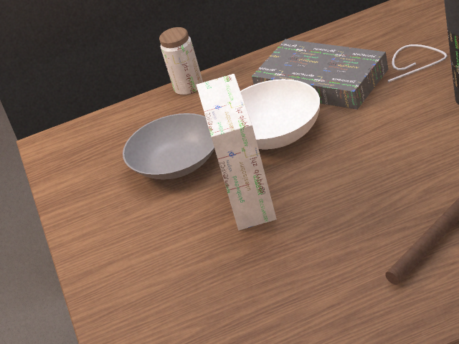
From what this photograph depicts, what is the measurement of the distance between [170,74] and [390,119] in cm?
47.0

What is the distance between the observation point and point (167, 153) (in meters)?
1.981

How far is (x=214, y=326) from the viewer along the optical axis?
1600 mm

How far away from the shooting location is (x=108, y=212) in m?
1.883

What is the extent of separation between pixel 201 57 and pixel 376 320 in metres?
1.095

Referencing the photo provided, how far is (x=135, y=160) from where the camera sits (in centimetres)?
195.0

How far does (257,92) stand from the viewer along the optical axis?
6.581ft

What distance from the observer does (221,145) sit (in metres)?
1.656

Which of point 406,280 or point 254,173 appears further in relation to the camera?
point 254,173

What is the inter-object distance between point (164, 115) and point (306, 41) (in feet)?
1.056

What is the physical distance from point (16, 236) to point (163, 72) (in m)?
0.834

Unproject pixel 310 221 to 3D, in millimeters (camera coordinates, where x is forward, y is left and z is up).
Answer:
(1742, -135, -82)

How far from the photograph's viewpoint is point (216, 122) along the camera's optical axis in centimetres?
167.2

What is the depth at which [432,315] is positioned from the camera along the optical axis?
1.519m

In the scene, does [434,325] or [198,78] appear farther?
[198,78]

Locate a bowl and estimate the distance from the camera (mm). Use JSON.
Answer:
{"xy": [169, 146], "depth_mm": 1994}

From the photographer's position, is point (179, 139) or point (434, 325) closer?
point (434, 325)

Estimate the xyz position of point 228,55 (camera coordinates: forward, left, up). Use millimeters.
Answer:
(2494, 3, 278)
